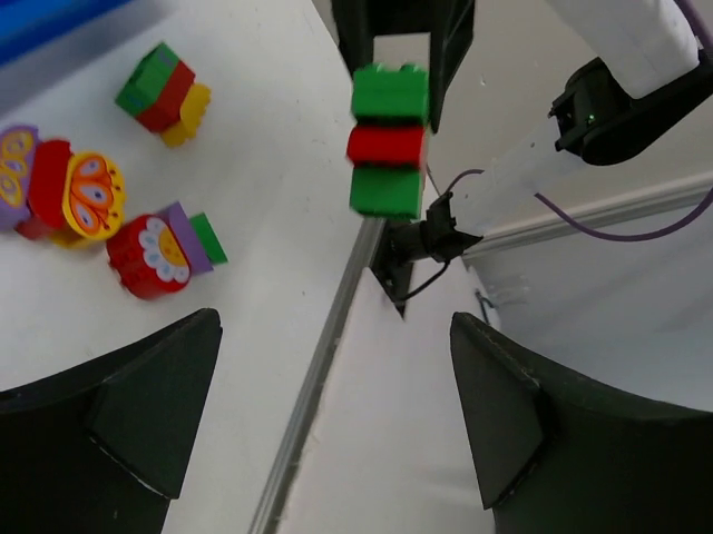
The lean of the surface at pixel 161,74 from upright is 87°.
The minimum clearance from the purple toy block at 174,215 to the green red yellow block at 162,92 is 69 mm.
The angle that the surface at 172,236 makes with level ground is 0°.
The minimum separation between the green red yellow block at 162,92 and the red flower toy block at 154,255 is 71 mm.
